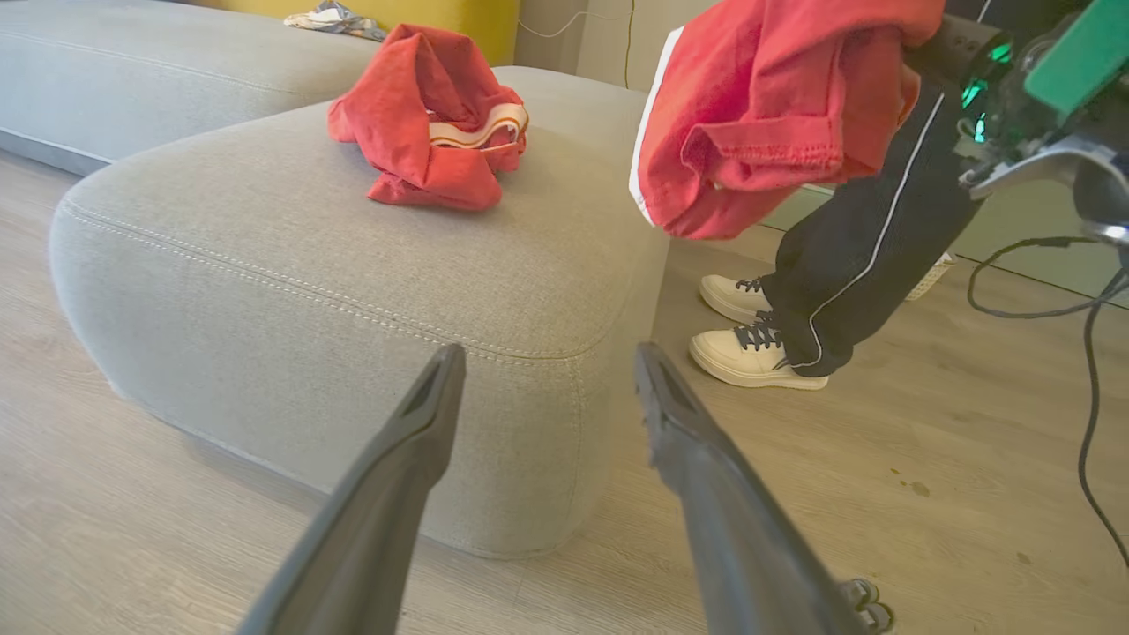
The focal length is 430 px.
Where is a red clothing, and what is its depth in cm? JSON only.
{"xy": [398, 104], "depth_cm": 32.1}
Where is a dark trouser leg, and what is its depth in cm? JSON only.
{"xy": [860, 250], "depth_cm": 64.2}
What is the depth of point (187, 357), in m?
0.35
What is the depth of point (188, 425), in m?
0.43
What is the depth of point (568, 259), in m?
0.36
